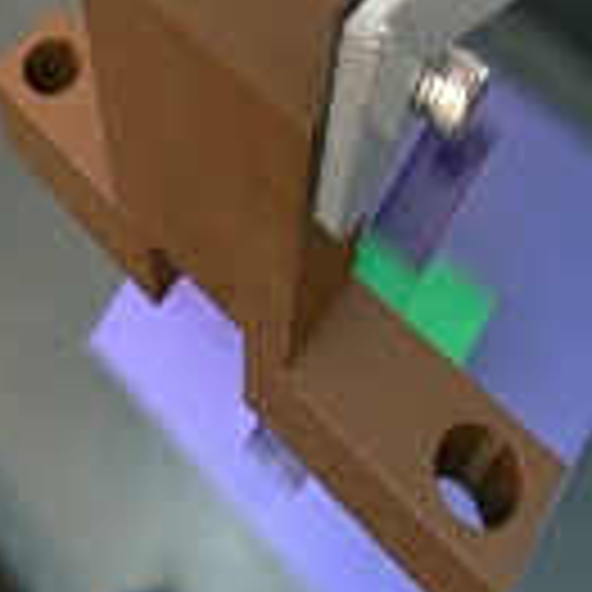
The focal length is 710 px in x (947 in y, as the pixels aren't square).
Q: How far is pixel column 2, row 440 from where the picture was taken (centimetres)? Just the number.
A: 45
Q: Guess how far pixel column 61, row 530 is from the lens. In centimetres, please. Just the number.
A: 43
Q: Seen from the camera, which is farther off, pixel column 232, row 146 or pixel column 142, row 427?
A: pixel column 142, row 427
